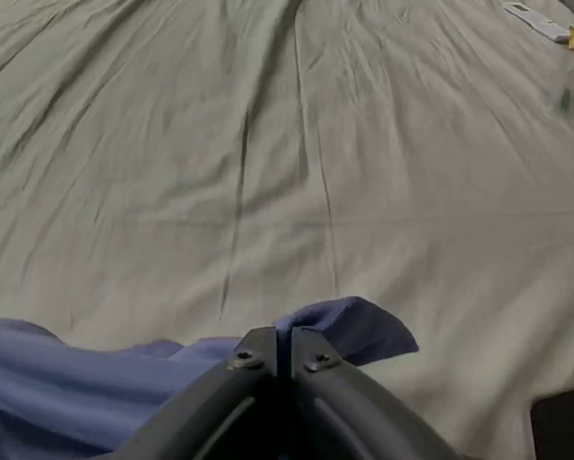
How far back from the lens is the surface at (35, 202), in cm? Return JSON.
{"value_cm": 32.8}
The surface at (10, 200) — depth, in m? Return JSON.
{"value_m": 0.327}
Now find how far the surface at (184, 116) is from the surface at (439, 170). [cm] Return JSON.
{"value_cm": 26.8}
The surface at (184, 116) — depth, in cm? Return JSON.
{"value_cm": 40.1}
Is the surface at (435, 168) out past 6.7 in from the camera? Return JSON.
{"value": true}
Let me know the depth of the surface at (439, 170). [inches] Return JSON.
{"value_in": 14.1}
